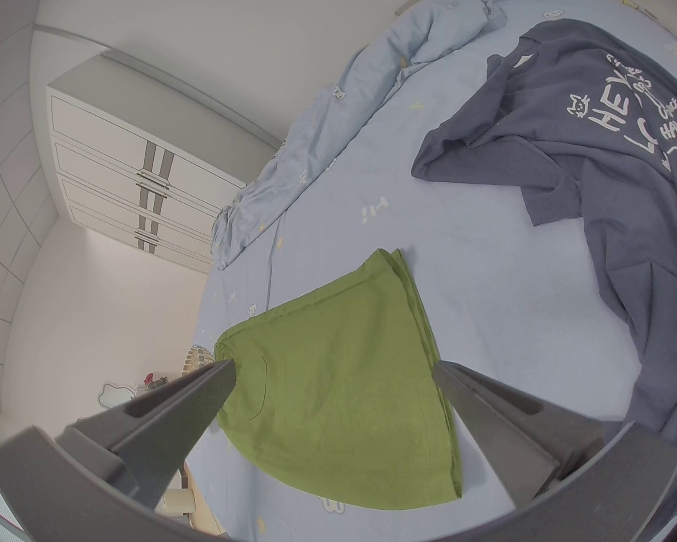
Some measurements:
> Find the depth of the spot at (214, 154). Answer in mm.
1062 millimetres
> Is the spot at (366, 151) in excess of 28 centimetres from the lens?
yes
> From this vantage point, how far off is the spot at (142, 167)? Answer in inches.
37.5 inches
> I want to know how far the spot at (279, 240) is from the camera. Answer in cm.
55.7 centimetres
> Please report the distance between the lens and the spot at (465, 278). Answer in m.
0.195 metres
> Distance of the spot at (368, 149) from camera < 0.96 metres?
yes
